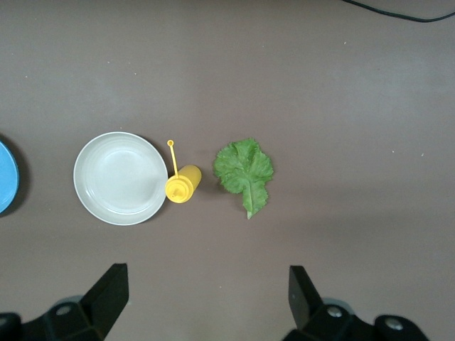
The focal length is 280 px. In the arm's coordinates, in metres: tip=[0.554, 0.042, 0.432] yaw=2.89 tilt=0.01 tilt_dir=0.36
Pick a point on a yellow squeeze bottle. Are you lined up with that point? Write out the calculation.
Yellow squeeze bottle: pixel (182, 184)
Where the gripper would land: (223, 176)
Offset right in the image ≈ -0.064 m
Offset up in the image ≈ 0.006 m (measured in the arm's xy plane; from this camera angle, the point appears below the landing spot)
Image right, in the arm's axes = (cos(yaw), sin(yaw)) = (cos(2.89), sin(2.89)) = (-0.969, 0.249)
Image up, in the arm's axes = (-sin(yaw), cos(yaw)) = (-0.249, -0.969)
Move = offset right × image right + offset up × image up = -0.064 × (-0.969, 0.249) + 0.006 × (-0.249, -0.969) = (0.061, -0.022) m
Target = tip + move = (0.554, 0.042) + (0.061, -0.022) = (0.615, 0.020) m
Length of the move = √(0.061² + (-0.022)²) = 0.065 m
Lined up (within 0.02 m)? 0.065 ≥ 0.02, so no
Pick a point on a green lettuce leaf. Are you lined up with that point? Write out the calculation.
Green lettuce leaf: pixel (244, 170)
Where the gripper would land: (223, 176)
Offset right in the image ≈ 0.043 m
Offset up in the image ≈ 0.012 m
Image right, in the arm's axes = (cos(yaw), sin(yaw)) = (cos(2.89), sin(2.89)) = (-0.969, 0.249)
Image up, in the arm's axes = (-sin(yaw), cos(yaw)) = (-0.249, -0.969)
Move = offset right × image right + offset up × image up = 0.043 × (-0.969, 0.249) + 0.012 × (-0.249, -0.969) = (-0.045, -0.001) m
Target = tip + move = (0.554, 0.042) + (-0.045, -0.001) = (0.509, 0.041) m
Length of the move = √((-0.045)² + (-0.001)²) = 0.045 m
Lined up (within 0.02 m)? 0.045 ≥ 0.02, so no
